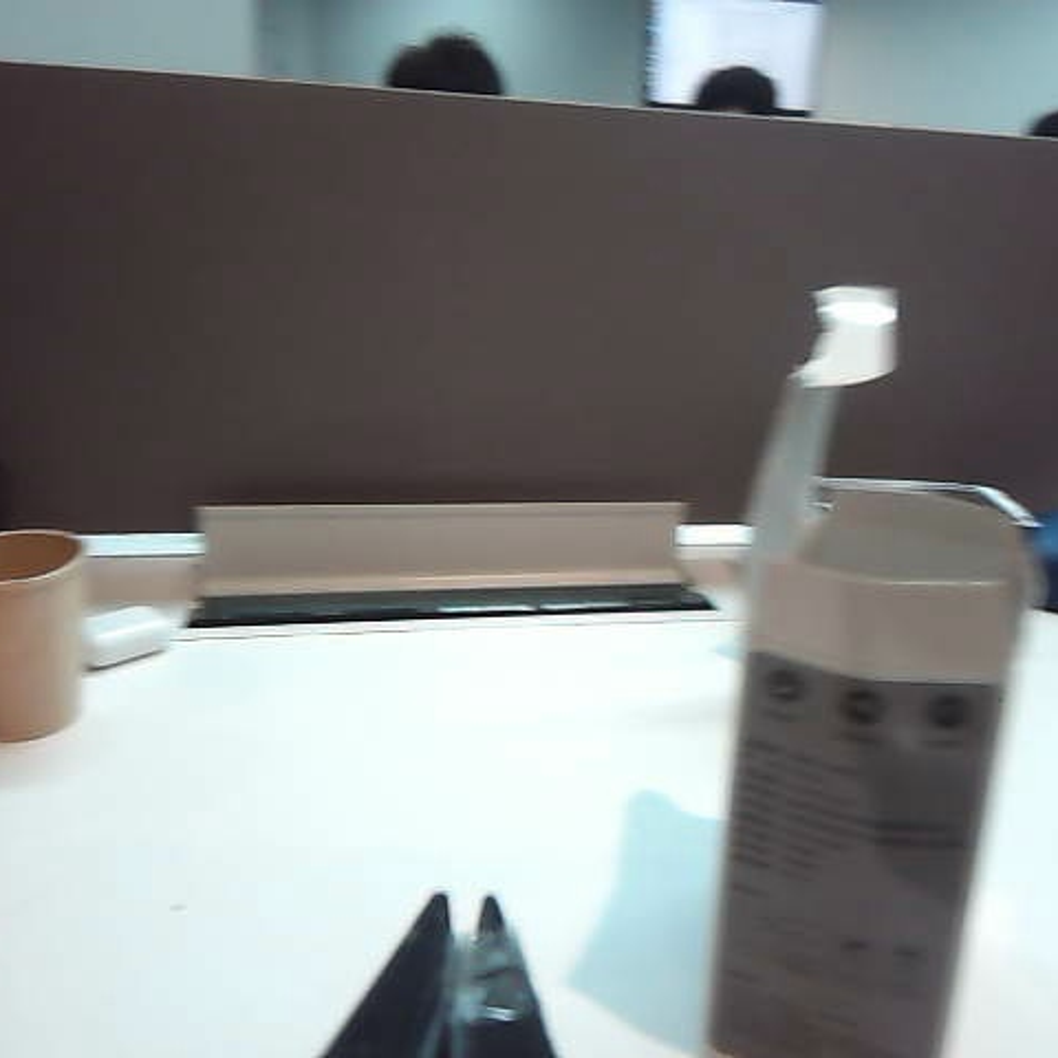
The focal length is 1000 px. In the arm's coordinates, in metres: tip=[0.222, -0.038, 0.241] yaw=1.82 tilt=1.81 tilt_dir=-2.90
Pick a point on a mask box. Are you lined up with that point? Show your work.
Mask box: pixel (869, 772)
Going straight down, the gripper lands: below the picture
Gap right in the picture ≈ 0.102 m
Gap up in the picture ≈ 0.185 m
Picture right, in the arm's axes = (cos(yaw), sin(yaw)) = (cos(1.82), sin(1.82)) = (-0.247, 0.969)
Picture up, in the arm's axes = (-sin(yaw), cos(yaw)) = (-0.969, -0.247)
Move = gap right × picture right + gap up × picture up = 0.102 × (-0.247, 0.969) + 0.185 × (-0.969, -0.247) = (-0.204, 0.053) m
New position = tip + move = (0.222, -0.038) + (-0.204, 0.053) = (0.018, 0.015) m
Length of the move = √((-0.204)² + 0.053²) = 0.211 m
Lined up (within 0.02 m)? 0.211 ≥ 0.02, so no
